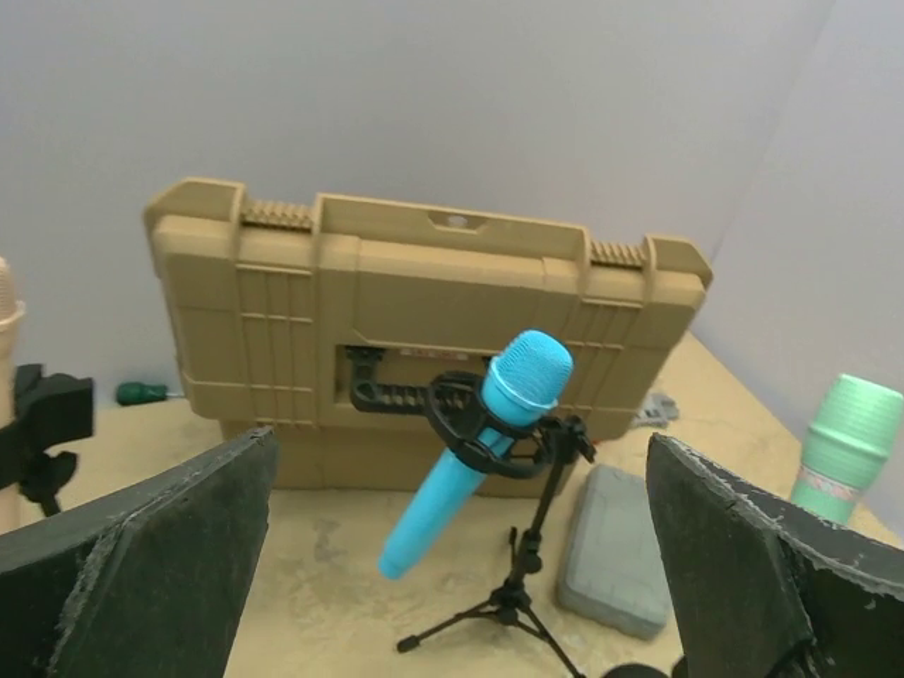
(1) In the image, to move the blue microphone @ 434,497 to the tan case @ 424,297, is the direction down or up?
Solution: Up.
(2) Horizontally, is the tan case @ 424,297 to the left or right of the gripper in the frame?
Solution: Left.
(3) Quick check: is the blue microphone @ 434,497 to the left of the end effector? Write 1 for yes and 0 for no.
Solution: 1
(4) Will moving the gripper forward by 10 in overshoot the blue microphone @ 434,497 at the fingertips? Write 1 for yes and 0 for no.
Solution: 1
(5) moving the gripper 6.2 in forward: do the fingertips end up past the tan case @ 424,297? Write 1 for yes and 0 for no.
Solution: 0
